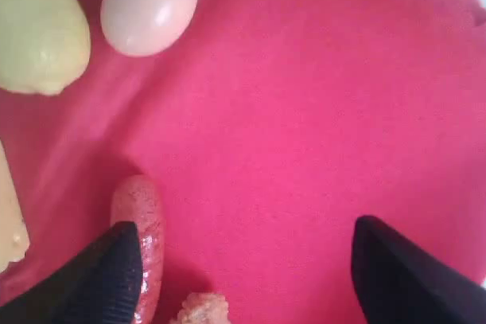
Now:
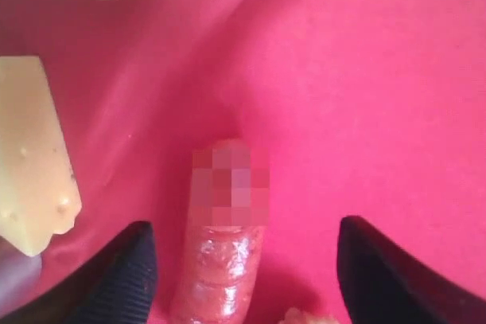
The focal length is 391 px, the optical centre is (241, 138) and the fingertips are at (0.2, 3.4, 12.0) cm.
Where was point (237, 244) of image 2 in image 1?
[144, 240]
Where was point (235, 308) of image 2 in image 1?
[148, 289]
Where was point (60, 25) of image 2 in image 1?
[15, 115]
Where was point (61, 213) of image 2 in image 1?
[15, 246]
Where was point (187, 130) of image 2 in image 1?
[105, 178]
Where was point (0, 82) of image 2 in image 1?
out of view
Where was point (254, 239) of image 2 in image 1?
[156, 237]
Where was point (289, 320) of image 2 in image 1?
[189, 299]
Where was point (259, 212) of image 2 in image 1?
[160, 220]
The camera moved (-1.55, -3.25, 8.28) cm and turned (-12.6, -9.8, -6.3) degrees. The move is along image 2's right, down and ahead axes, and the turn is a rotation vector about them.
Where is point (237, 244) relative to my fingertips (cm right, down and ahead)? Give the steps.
Same point in image 1: (144, 240)
Lens distortion: small
Corrected for the turn = (144, 240) rotated by (12.6, 9.8, 6.3) degrees = (209, 143)
Disparity in y = 143 - 244 = -101 px
Pixels from centre = 143 - 138 = 5 px
Depth = (focal length * move down - pixels from centre * move ahead) / disparity = (391 * (-3.25) - 5 * 8.28) / (-101) = (-1270.75 - 41.4) / (-101) = -1312.15 / (-101) = 13.0 cm
Right of the camera = (x - centre x) * depth / focal length = (237 - 241) * 13.0 / 391 = -0.1 cm
Down from the camera = (y - centre y) * depth / focal length = (244 - 138) * 13.0 / 391 = 3.5 cm
Offset = (right, down, depth) - fingertips = (-0.1, 3.5, 13.0) - (0.2, 3.4, 12.0) = (-0.3, 0.1, 1.0) cm
Would closing now pinch that exact spot? maybe
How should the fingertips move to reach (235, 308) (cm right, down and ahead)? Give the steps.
Same point in image 1: (148, 289)
Lens distortion: small
Corrected for the turn = (148, 289) rotated by (12.6, 9.8, 6.3) degrees = (210, 187)
Disparity in y = 187 - 308 = -121 px
Pixels from centre = 187 - 138 = 49 px
Depth = (focal length * move down - pixels from centre * move ahead) / disparity = (391 * (-3.25) - 49 * 8.28) / (-121) = (-1270.75 - 405.72) / (-121) = -1676.47 / (-121) = 13.9 cm
Right of the camera = (x - centre x) * depth / focal length = (235 - 241) * 13.9 / 391 = -0.2 cm
Down from the camera = (y - centre y) * depth / focal length = (308 - 138) * 13.9 / 391 = 6.0 cm
Offset = (right, down, depth) - fingertips = (-0.2, 6.0, 13.9) - (0.2, 3.4, 12.0) = (-0.4, 2.6, 1.9) cm
Would closing now pinch that exact spot? no
